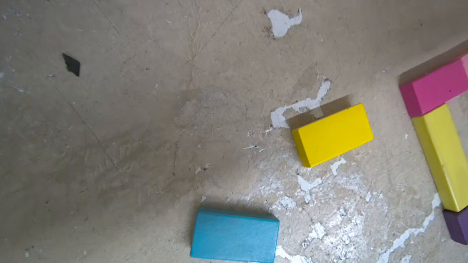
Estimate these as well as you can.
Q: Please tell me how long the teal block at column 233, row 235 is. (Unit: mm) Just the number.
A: 59
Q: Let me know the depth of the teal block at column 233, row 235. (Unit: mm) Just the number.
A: 168
